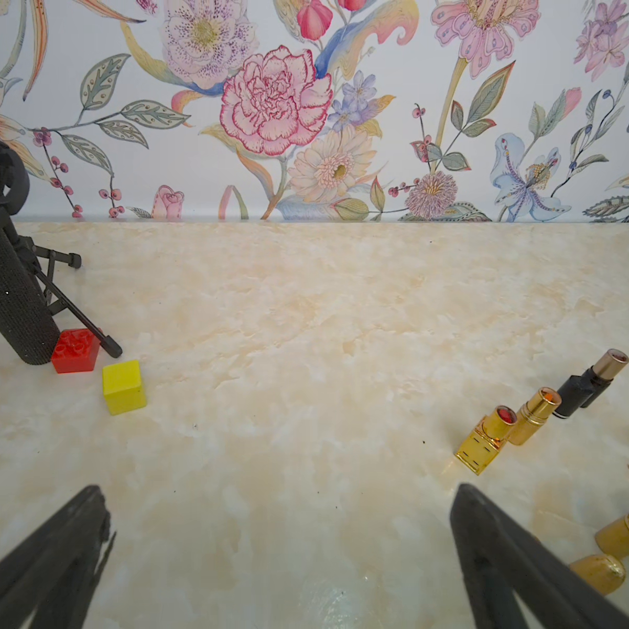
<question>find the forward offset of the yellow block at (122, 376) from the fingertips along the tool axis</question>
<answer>18.0 cm.</answer>
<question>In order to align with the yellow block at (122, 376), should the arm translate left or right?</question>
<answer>Left.</answer>
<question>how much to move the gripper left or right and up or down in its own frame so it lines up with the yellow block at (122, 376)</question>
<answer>Left 13.4 cm, down 9.8 cm.</answer>
